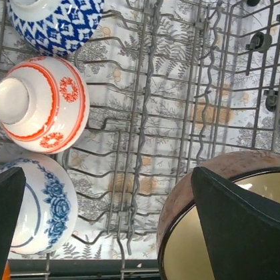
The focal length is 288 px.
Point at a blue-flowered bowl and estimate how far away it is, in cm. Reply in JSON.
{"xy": [43, 203], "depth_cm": 29.0}
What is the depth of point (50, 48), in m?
0.318
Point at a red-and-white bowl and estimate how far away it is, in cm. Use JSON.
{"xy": [42, 103], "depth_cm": 28.3}
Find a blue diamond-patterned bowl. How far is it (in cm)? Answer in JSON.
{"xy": [57, 8], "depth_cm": 28.4}
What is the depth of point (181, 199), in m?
0.179
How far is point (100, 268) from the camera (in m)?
0.420
